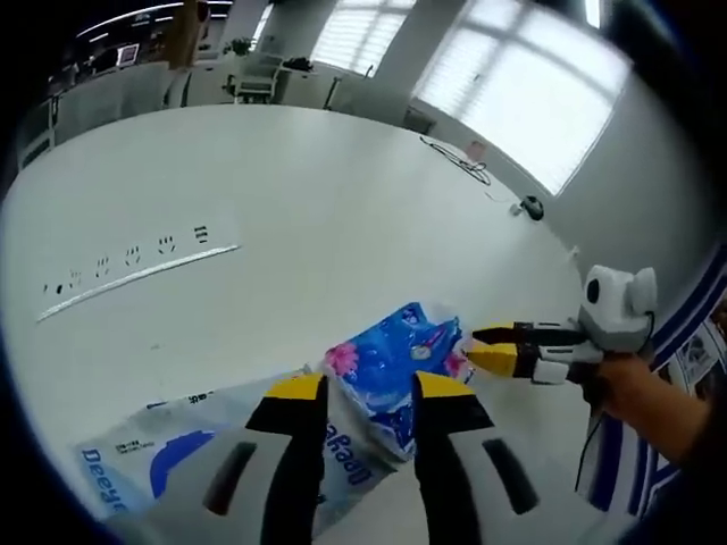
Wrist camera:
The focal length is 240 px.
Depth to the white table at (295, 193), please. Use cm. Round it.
Its depth is about 31 centimeters.
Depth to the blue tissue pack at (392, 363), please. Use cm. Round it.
Its depth is about 19 centimeters.
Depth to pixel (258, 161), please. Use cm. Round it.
Its depth is about 34 centimeters.
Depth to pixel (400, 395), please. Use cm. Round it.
Its depth is about 16 centimeters.
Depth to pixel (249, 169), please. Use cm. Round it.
Its depth is about 31 centimeters.
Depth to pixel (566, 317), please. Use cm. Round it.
Its depth is about 46 centimeters.
